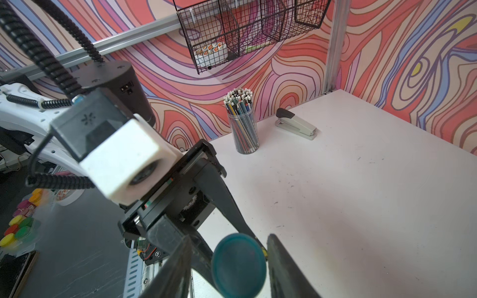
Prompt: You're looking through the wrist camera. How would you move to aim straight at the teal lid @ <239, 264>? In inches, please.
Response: 0.2in to the right / 0.6in down

